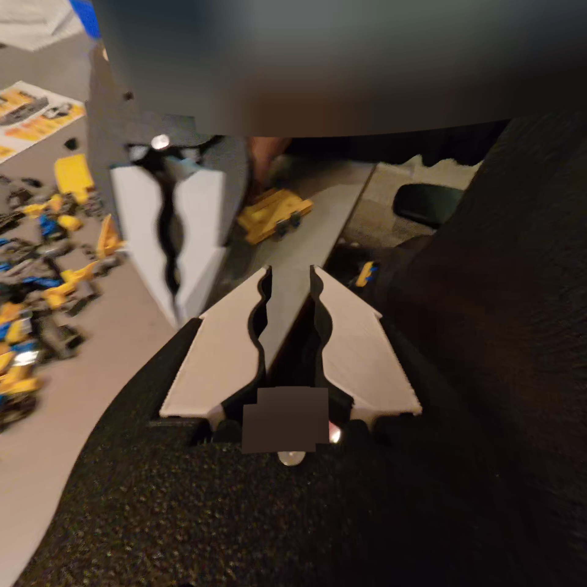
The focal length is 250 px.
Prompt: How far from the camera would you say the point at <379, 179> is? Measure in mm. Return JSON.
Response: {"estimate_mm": 1418}

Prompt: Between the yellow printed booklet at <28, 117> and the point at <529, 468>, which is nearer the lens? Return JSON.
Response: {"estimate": "point at <529, 468>"}

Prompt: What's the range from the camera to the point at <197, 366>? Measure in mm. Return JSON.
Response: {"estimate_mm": 75}

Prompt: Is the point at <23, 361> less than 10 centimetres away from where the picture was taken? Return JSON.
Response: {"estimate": false}

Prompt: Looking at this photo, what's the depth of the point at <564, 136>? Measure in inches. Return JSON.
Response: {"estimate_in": 5.5}

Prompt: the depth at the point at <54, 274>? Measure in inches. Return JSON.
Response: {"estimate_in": 7.3}

